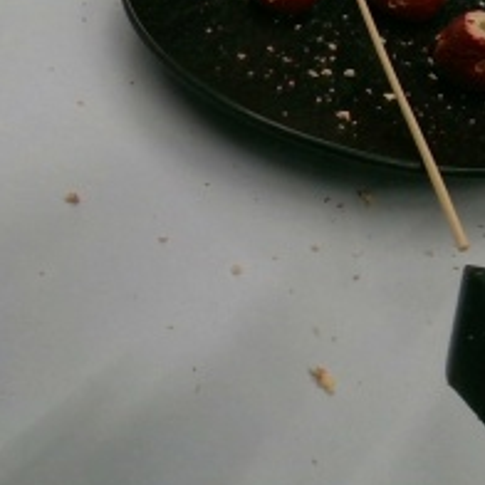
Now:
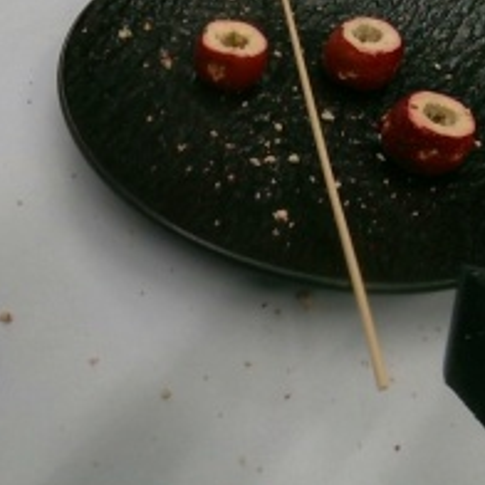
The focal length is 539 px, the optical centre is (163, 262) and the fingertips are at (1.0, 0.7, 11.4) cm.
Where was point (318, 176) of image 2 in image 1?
[374, 87]
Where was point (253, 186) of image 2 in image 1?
[313, 92]
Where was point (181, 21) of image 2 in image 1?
out of view
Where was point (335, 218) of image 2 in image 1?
[403, 114]
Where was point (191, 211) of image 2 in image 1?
[259, 103]
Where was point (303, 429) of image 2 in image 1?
[373, 306]
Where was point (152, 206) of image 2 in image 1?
[222, 92]
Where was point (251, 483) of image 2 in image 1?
[326, 350]
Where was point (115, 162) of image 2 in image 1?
[181, 57]
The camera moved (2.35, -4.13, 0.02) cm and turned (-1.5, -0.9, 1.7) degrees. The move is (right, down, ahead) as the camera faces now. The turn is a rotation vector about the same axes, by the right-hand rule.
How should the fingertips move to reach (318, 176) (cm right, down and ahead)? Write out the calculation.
In image 1: (374, 87)
Lens distortion: small
Corrected for the turn = (374, 87) rotated by (1.5, 0.9, -1.7) degrees = (380, 64)
Shift in y = 64 - 176 = -112 px
Pixels from centre = 64 - 262 = -198 px
Depth = (focal length × move down - pixels from centre × move ahead) / shift = (539 × (-4.13) - (-198) × 0.02) / (-112) = (-2226.07 - (-3.96)) / (-112) = -2222.11 / (-112) = 19.8 cm
Right of the camera = (x - centre x) × depth / focal length = (318 - 163) × 19.8 / 539 = 5.7 cm
Down from the camera = (y - centre y) × depth / focal length = (176 - 262) × 19.8 / 539 = -3.2 cm
From the fingertips = (right, down, depth) - fingertips = (5.7, -3.2, 19.8) - (1.0, 0.7, 11.4) = (4.7, -3.9, 8.4) cm
Would closing now pinch that exact spot? no
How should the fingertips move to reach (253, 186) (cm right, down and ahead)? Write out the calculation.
In image 1: (313, 92)
Lens distortion: small
Corrected for the turn = (313, 92) rotated by (1.5, 0.9, -1.7) degrees = (318, 71)
Shift in y = 71 - 186 = -115 px
Pixels from centre = 71 - 262 = -191 px
Depth = (focal length × move down - pixels from centre × move ahead) / shift = (539 × (-4.13) - (-191) × 0.02) / (-115) = (-2226.07 - (-3.82)) / (-115) = -2222.25 / (-115) = 19.3 cm
Right of the camera = (x - centre x) × depth / focal length = (253 - 163) × 19.3 / 539 = 3.2 cm
Down from the camera = (y - centre y) × depth / focal length = (186 - 262) × 19.3 / 539 = -2.7 cm
From the fingertips = (right, down, depth) - fingertips = (3.2, -2.7, 19.3) - (1.0, 0.7, 11.4) = (2.2, -3.4, 7.9) cm
Would closing now pinch that exact spot? no
